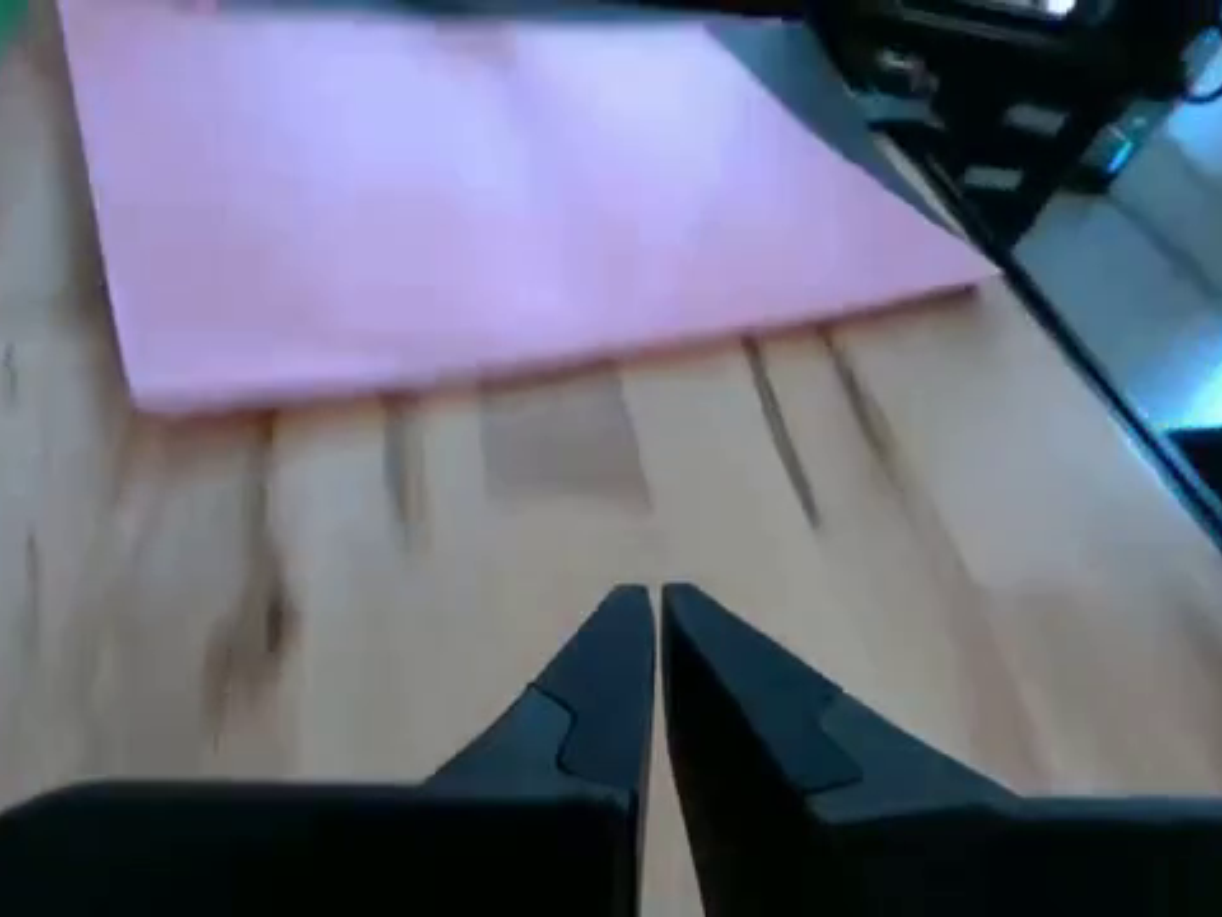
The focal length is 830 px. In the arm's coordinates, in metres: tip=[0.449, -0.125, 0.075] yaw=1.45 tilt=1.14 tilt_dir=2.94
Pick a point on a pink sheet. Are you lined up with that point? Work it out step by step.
Pink sheet: at (510, 205)
Where the gripper would land if lowered straight down: (551, 830)
Offset right in the picture ≈ -0.022 m
Offset up in the picture ≈ 0.212 m
Picture right, in the arm's axes = (cos(yaw), sin(yaw)) = (cos(1.45), sin(1.45)) = (0.121, 0.993)
Picture up, in the arm's axes = (-sin(yaw), cos(yaw)) = (-0.993, 0.121)
Move = offset right × picture right + offset up × picture up = -0.022 × (0.121, 0.993) + 0.212 × (-0.993, 0.121) = (-0.213, 0.004) m
New position = tip + move = (0.449, -0.125) + (-0.213, 0.004) = (0.236, -0.121) m
Length of the move = √((-0.213)² + 0.004²) = 0.213 m
Lined up (within 0.02 m)? 0.213 ≥ 0.02, so no
